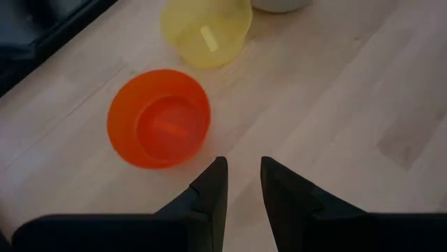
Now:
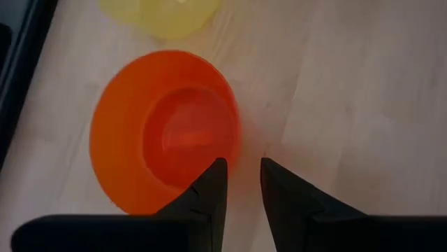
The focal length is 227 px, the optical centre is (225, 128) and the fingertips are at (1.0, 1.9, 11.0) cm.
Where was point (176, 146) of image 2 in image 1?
[160, 131]
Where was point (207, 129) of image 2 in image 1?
[184, 129]
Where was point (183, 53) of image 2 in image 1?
[189, 78]
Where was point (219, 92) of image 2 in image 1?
[202, 109]
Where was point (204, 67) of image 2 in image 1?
[199, 91]
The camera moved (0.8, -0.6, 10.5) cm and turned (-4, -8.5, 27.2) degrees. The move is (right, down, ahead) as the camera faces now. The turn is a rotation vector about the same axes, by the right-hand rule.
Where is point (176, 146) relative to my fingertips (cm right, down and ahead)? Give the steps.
Same point in image 1: (160, 131)
Lens distortion: small
Corrected for the turn = (160, 131) rotated by (4, 8.5, -27.2) degrees = (199, 137)
Parallax in x = 199 − 176 = 23 px
Pixels from centre = 199 − 225 = -26 px
Depth = (focal length × move right − pixels from centre × move ahead) / parallax = (227 × 0.8 − (-26) × 10.5) / 23 = (181.6 − (-273)) / 23 = 454.6 / 23 = 19.8 cm
Right of the camera = (x − centre x) × depth / focal length = (176 − 225) × 19.8 / 227 = -4.3 cm
Down from the camera = (y − centre y) × depth / focal length = (146 − 128) × 19.8 / 227 = 1.6 cm
From the fingertips = (right, down, depth) − fingertips = (-4.3, 1.6, 19.8) − (1.0, 1.9, 11.0) = (-5.3, -0.3, 8.8) cm
If I closed now, would that point be between the fingertips? no
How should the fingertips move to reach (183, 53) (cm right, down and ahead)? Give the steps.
Same point in image 1: (189, 78)
Lens distortion: small
Corrected for the turn = (189, 78) rotated by (4, 8.5, -27.2) degrees = (199, 77)
Parallax in y = 77 − 53 = 24 px
Pixels from centre = 77 − 128 = -51 px
Depth = (focal length × move down − pixels from centre × move ahead) / parallax = (227 × (-0.6) − (-51) × 10.5) / 24 = (-136.2 − (-535.5)) / 24 = 399.3 / 24 = 16.6 cm
Right of the camera = (x − centre x) × depth / focal length = (183 − 225) × 16.6 / 227 = -3.1 cm
Down from the camera = (y − centre y) × depth / focal length = (53 − 128) × 16.6 / 227 = -5.5 cm
From the fingertips = (right, down, depth) − fingertips = (-3.1, -5.5, 16.6) − (1.0, 1.9, 11.0) = (-4.1, -7.4, 5.6) cm
If I closed now, would that point be between the fingertips? no
